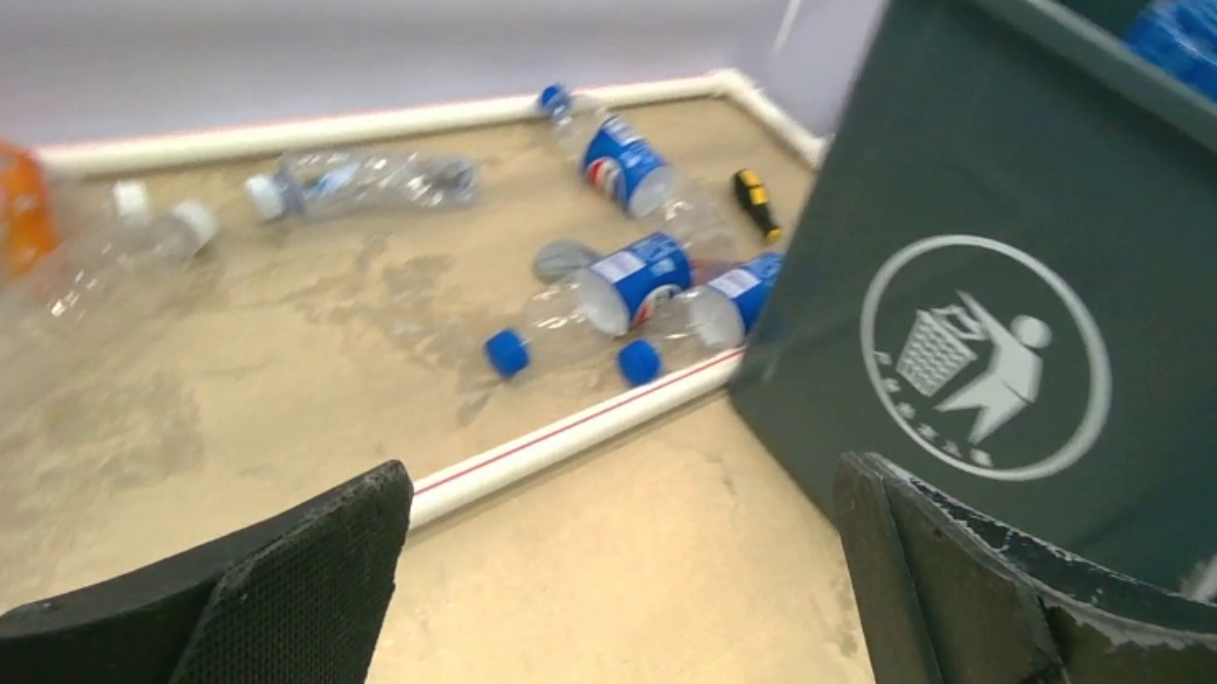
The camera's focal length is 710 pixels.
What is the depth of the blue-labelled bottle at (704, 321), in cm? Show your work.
Physical size ≈ 5.3 cm
Endpoints: (689, 290), (718, 351)
Apparent size = sqrt((718 - 689)^2 + (351 - 290)^2) = 68 px
Distance from the camera = focal length * physical size / apparent size = 710 * 5.3 / 68 = 55.3 cm
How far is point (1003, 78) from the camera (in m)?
0.305
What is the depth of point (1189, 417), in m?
0.295
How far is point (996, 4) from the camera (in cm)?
29.1
